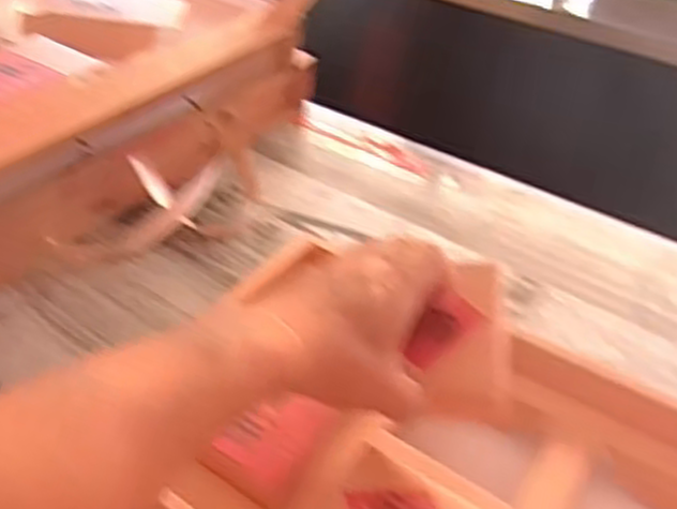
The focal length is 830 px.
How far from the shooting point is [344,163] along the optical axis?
942 millimetres

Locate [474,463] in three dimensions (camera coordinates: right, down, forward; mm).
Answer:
(88, 141, 627)

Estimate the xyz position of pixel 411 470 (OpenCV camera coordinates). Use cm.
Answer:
(3.9, 12.7, 53.9)

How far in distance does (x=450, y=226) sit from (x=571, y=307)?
146mm

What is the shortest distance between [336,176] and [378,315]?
0.465m

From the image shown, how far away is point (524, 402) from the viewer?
638 mm

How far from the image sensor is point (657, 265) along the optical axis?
2.772ft

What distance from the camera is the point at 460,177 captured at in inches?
37.71

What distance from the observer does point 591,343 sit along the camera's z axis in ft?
2.438

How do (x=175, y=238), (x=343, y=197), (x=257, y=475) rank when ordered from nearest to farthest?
1. (x=257, y=475)
2. (x=175, y=238)
3. (x=343, y=197)

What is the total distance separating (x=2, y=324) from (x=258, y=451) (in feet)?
0.837

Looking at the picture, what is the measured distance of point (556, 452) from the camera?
1.937ft

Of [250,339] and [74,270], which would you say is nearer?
[250,339]

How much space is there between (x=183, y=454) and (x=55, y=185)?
0.383 metres

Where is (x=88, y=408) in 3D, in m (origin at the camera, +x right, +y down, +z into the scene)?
(-0.100, 0.061, 0.327)

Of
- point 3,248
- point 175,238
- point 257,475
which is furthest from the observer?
point 175,238

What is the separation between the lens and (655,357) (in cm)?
73.9

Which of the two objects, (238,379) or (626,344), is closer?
(238,379)

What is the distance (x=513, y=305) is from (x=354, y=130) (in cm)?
32.5

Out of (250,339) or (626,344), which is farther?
(626,344)

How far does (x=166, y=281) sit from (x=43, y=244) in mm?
119

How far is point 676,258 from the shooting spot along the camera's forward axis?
85.2 centimetres

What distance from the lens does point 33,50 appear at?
72.3 centimetres
